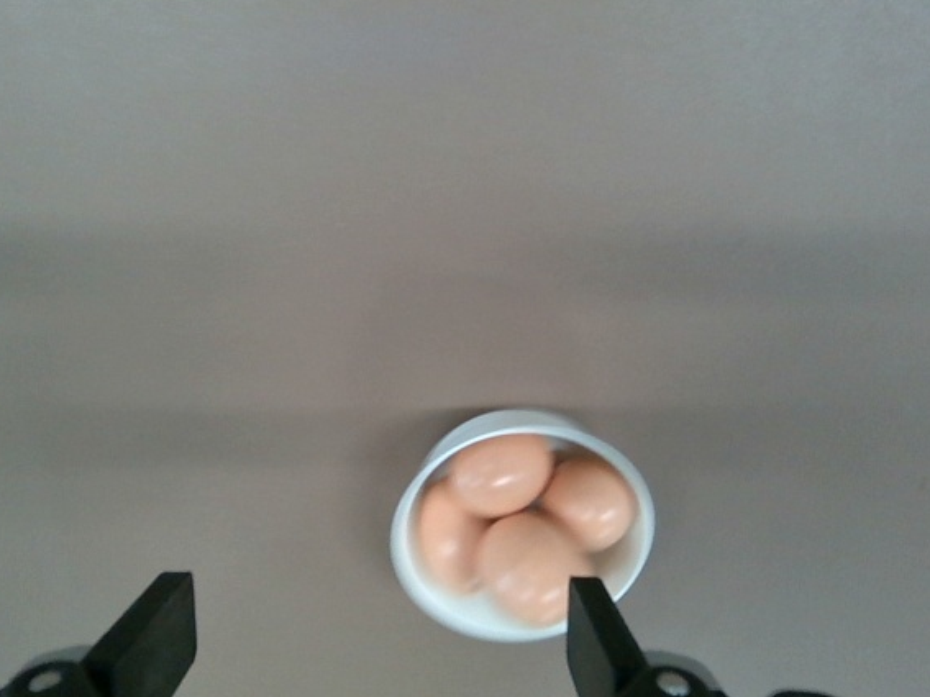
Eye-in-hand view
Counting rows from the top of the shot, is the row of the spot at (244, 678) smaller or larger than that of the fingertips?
larger
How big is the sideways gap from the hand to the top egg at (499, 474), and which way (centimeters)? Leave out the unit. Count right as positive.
+4.3
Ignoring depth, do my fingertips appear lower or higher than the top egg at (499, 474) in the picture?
lower
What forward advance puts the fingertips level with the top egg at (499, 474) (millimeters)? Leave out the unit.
117
